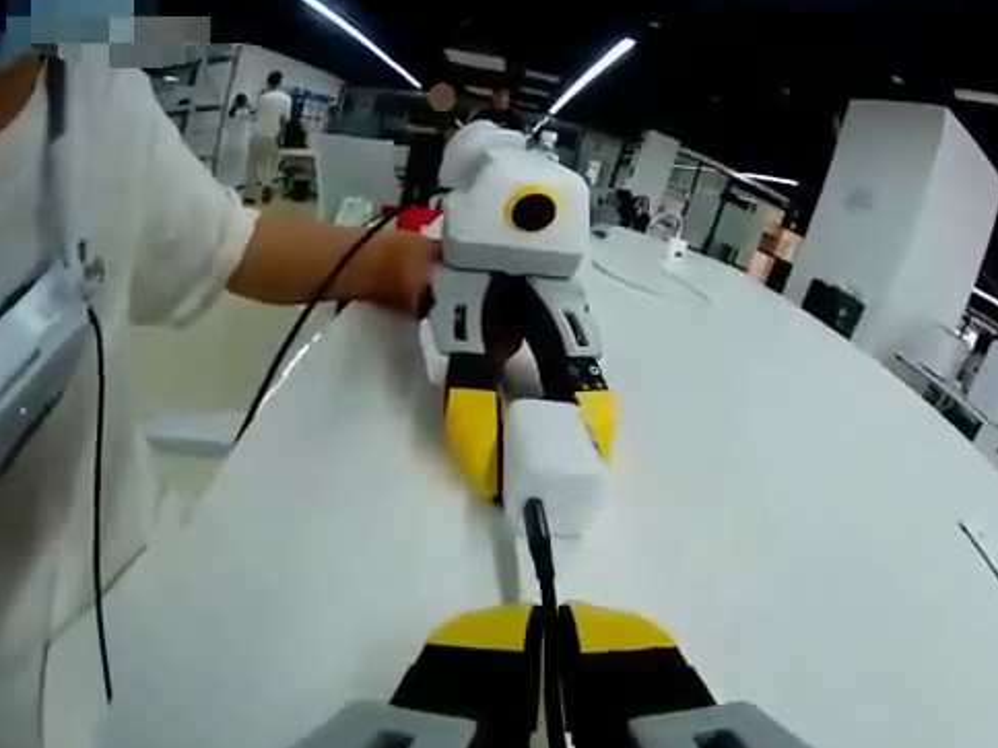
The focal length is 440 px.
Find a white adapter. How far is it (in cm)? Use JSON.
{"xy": [551, 454], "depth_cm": 16.0}
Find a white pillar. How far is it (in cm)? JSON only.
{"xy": [900, 233], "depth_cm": 192.6}
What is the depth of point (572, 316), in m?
0.24
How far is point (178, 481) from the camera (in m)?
0.30
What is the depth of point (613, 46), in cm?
321.4
